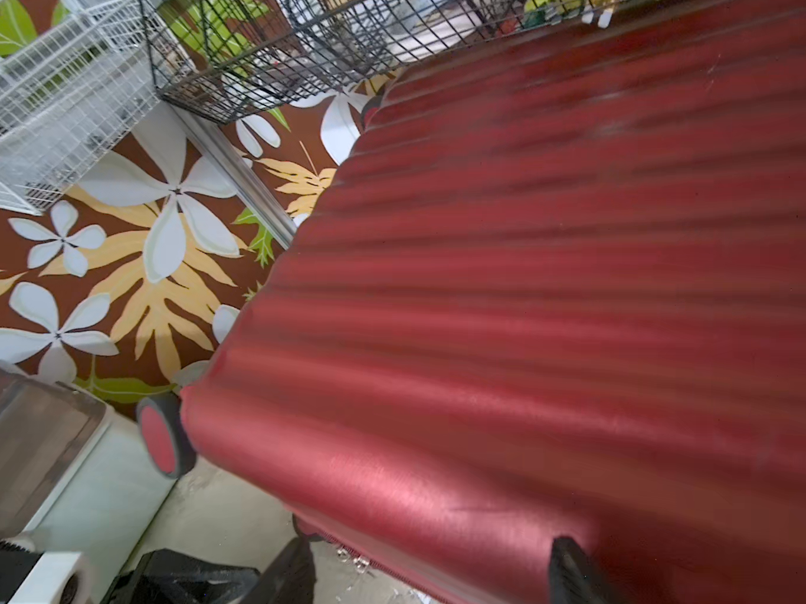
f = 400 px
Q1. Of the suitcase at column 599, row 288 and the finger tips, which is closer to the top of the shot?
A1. The suitcase at column 599, row 288.

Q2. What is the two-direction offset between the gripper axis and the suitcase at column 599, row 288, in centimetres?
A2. Right 5.8 centimetres, then up 4.0 centimetres.

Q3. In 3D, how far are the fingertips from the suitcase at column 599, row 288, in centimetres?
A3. 9.7 centimetres.

